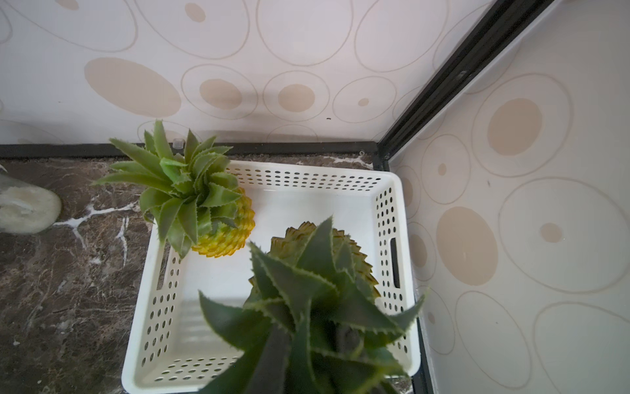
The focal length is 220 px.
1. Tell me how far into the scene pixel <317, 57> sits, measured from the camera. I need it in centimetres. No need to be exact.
28 centimetres.
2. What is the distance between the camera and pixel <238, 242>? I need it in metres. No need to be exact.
0.30 metres.
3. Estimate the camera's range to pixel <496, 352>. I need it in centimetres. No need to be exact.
28 centimetres.
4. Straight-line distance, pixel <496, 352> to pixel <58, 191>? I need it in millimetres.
664 millimetres.
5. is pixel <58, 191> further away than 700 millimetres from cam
Nope.
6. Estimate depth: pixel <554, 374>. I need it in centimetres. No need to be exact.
22 centimetres.
